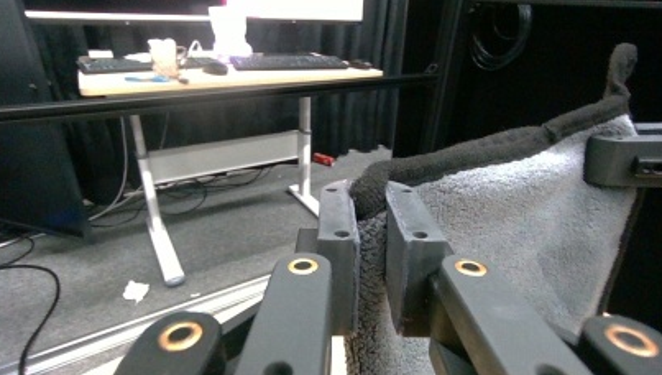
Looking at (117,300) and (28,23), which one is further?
(117,300)

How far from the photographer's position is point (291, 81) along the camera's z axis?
113.9cm

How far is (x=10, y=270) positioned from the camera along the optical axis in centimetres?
134.6

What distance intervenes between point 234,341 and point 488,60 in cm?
152.1

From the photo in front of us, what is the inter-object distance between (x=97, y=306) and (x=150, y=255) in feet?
0.953

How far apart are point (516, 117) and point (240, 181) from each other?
4.767 ft

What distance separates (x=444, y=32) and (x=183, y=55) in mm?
979

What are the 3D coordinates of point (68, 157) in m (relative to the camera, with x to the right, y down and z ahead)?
(-0.894, -0.103, 1.203)

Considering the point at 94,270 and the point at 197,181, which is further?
the point at 197,181

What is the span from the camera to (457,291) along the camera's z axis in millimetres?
63

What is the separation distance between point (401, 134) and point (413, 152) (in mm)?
98

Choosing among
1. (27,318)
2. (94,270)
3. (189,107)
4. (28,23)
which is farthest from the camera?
(94,270)

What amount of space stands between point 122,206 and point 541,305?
6.457 ft

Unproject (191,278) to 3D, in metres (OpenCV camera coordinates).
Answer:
(-0.535, 0.350, 1.359)

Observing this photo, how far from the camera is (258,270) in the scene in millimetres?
1423

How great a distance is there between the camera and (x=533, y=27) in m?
1.206

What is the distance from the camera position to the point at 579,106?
1.133m

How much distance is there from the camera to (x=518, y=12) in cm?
123.2

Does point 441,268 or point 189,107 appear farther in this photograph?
point 189,107

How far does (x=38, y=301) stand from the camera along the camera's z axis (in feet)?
3.998

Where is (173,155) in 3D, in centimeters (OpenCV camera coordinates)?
(-66.9, -13.6, 151.0)

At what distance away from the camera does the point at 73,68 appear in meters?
1.544

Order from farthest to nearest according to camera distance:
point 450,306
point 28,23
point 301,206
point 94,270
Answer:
point 301,206 > point 94,270 > point 28,23 > point 450,306
